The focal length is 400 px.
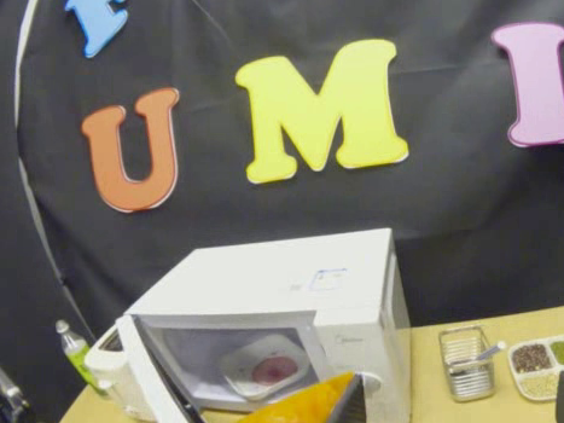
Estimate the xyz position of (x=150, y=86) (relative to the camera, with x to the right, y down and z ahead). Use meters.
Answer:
(-0.341, -0.320, 0.840)

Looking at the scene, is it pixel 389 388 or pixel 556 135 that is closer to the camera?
pixel 389 388

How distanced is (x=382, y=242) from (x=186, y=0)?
806 millimetres

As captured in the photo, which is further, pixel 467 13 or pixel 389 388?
pixel 467 13

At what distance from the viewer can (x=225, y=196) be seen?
2.919 feet

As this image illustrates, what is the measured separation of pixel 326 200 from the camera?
0.84 meters

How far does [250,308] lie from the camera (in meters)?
0.51

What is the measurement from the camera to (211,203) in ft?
2.93

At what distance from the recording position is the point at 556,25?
0.56 m

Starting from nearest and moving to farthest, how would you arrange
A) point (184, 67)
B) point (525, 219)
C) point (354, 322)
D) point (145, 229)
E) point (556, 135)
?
point (354, 322)
point (556, 135)
point (525, 219)
point (184, 67)
point (145, 229)

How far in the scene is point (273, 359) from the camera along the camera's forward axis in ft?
2.22

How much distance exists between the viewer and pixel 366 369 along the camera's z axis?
44.0cm

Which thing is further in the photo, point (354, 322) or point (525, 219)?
point (525, 219)

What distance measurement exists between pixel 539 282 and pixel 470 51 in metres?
0.62

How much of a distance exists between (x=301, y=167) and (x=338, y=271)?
1.175 ft

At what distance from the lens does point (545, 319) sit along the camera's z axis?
0.60 metres

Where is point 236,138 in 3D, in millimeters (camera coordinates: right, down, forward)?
(-114, -184, 871)

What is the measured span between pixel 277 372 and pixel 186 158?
0.55m

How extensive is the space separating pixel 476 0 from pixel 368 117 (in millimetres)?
372

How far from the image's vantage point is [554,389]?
1.356 ft

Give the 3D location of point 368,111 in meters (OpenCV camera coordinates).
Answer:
(0.169, -0.236, 0.766)

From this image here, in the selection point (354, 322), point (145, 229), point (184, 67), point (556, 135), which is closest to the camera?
point (354, 322)

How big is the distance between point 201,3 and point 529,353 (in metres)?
1.11
